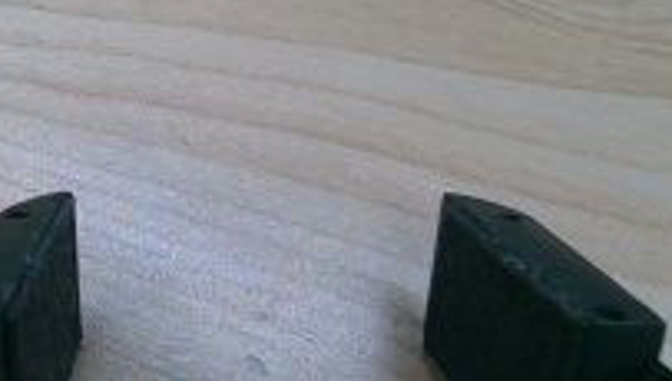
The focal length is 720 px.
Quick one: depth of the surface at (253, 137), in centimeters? Approx. 13.0 centimeters
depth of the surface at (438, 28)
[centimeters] Approx. 15.1 centimeters
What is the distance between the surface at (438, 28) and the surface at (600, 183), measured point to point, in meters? Approx. 0.043 meters
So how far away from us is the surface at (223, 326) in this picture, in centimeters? Approx. 11.1 centimeters
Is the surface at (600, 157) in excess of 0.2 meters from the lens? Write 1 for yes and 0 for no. 0
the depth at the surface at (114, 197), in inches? Approx. 4.7 inches
